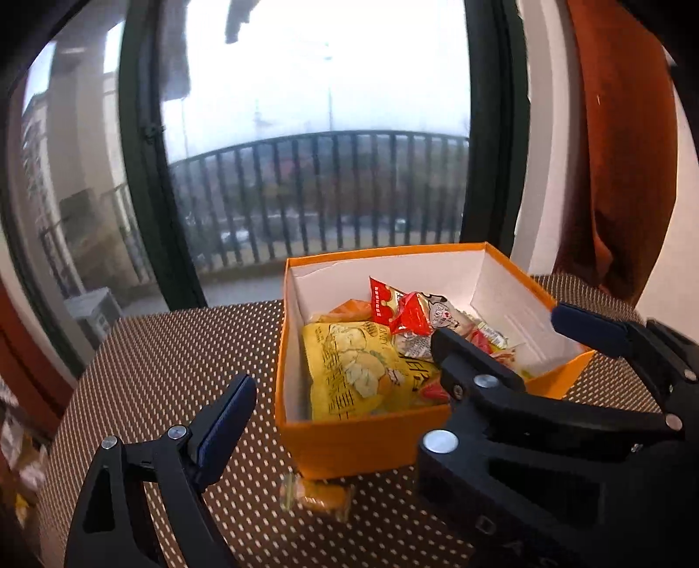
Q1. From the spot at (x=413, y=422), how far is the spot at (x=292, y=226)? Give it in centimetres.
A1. Approximately 53.6 cm

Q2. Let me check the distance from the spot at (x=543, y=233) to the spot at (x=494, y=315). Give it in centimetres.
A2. Approximately 32.5 cm

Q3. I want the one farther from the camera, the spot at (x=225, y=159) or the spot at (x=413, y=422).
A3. The spot at (x=225, y=159)

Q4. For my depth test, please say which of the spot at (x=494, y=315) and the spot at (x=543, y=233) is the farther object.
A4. The spot at (x=543, y=233)

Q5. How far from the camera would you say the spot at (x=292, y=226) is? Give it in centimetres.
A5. Approximately 59.6 cm

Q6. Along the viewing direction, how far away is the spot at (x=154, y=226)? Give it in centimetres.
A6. Approximately 45.5 cm

